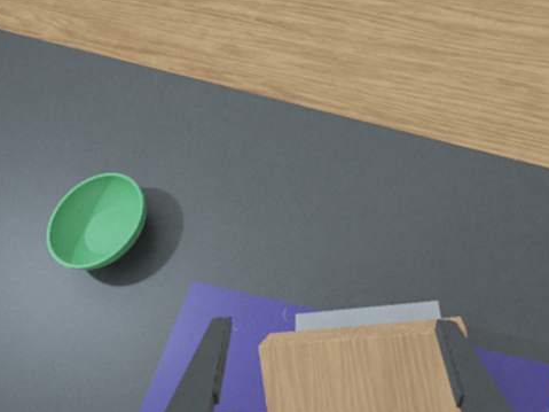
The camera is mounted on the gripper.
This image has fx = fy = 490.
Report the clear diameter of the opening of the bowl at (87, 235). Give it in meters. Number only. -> 0.10
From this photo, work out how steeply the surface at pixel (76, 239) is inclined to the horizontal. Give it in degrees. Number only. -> 30
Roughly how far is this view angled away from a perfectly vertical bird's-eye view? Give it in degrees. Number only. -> 33
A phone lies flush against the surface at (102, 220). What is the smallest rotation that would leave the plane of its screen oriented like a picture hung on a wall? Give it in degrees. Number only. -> 90
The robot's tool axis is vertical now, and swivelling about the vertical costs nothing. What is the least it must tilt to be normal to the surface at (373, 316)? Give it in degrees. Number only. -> 0
